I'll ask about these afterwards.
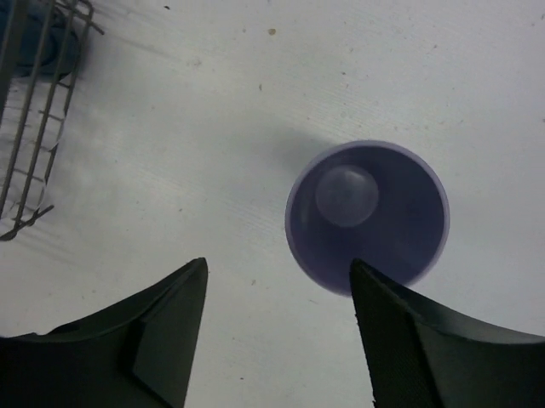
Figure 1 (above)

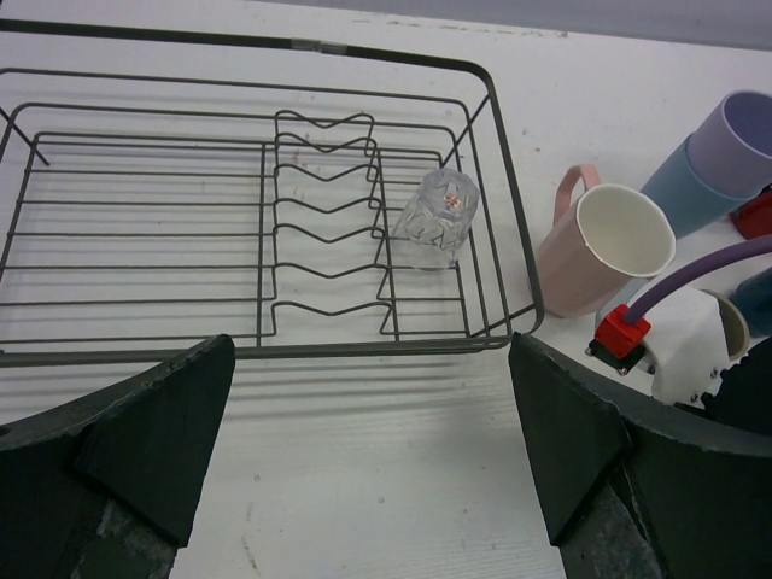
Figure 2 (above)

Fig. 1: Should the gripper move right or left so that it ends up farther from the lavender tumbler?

left

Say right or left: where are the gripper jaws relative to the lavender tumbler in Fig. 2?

left

